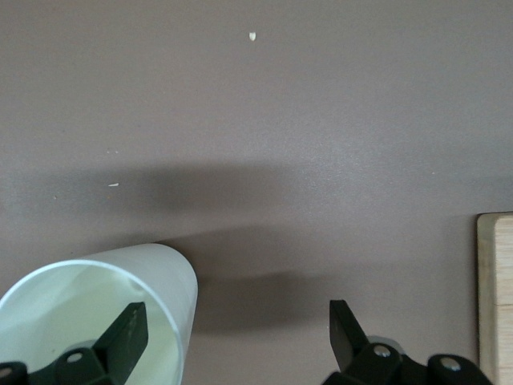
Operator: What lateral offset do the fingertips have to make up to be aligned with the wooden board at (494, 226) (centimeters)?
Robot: right 15.0 centimetres
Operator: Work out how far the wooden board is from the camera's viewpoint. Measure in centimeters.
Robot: 18.1 centimetres
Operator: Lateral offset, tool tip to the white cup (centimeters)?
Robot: left 8.6 centimetres
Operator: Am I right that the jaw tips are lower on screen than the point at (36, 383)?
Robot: no
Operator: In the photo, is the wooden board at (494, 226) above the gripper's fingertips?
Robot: yes
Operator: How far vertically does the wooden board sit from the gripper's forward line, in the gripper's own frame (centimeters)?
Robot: up 3.8 centimetres
